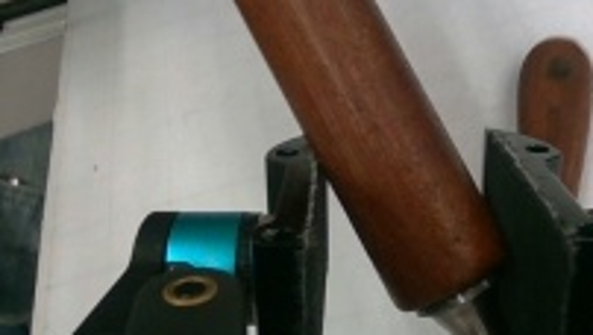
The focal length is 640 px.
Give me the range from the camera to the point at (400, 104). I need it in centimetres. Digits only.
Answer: 9.1
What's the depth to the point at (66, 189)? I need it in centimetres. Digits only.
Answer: 25.3
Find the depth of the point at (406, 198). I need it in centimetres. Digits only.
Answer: 9.0
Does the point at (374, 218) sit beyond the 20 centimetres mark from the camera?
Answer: nope
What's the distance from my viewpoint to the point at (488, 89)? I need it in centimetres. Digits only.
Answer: 22.3
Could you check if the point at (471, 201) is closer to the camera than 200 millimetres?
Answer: yep
